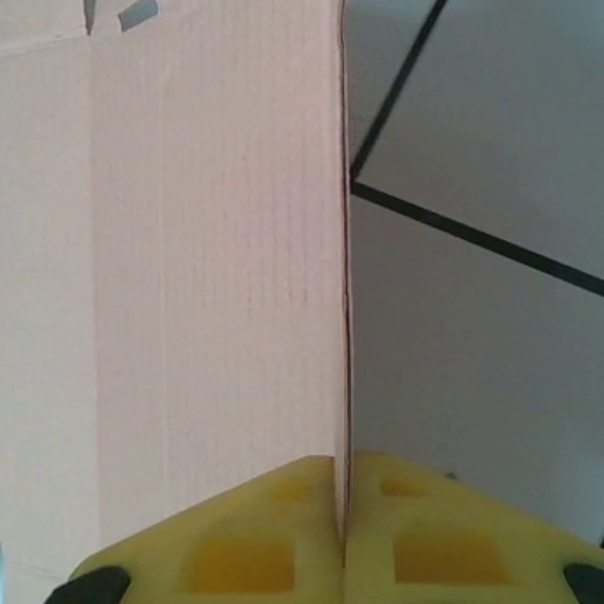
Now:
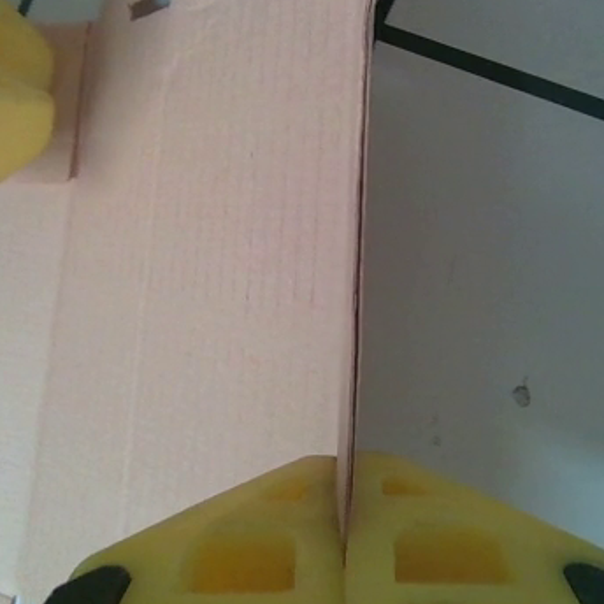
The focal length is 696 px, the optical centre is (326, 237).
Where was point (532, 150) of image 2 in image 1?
[463, 282]
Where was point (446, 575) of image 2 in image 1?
on the gripper
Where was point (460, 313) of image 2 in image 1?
[405, 411]
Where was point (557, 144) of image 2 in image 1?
[482, 279]
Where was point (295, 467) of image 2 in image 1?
on the gripper
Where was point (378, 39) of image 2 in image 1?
[350, 193]
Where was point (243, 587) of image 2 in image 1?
on the gripper
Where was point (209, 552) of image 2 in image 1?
on the gripper
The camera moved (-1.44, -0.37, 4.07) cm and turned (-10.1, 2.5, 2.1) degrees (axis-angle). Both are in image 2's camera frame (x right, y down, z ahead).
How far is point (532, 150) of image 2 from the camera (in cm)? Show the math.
Same point in image 1: (463, 282)
Lens distortion: small
With the camera's turn undone = (463, 282) rotated by (10.1, -2.5, -2.1) degrees = (432, 155)
Disparity in x = 432 − 532 = -100 px
Pixels from centre = 432 − 326 = 106 px
Depth = (focal length × move right − pixels from centre × move ahead) ÷ disparity = (696 × (-1.44) − 106 × 4.07) ÷ (-100) = (-1002.24 − 431.42) ÷ (-100) = -1433.66 ÷ (-100) = 14.3 cm
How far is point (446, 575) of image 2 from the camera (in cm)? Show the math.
Same point in image 1: it moves with the camera, so can't triangulate
Depth by eye ≈ 7.3 cm
